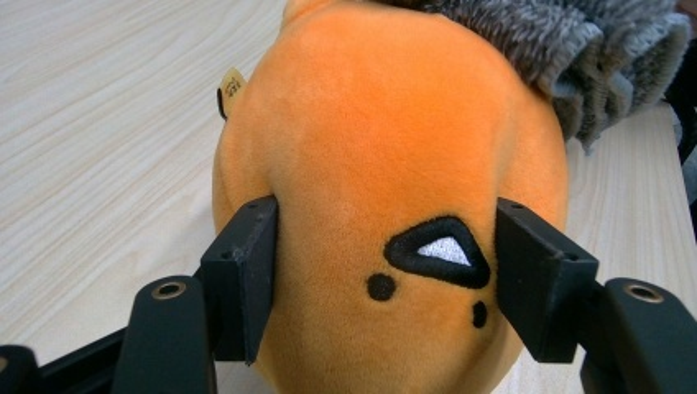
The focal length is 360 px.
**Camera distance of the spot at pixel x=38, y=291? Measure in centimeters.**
about 15.1 centimeters

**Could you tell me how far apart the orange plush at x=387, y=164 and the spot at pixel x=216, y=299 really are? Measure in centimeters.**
about 4.5 centimeters

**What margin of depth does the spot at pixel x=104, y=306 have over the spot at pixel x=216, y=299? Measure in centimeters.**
about 8.6 centimeters

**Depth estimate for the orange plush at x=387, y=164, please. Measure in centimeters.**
about 8.1 centimeters

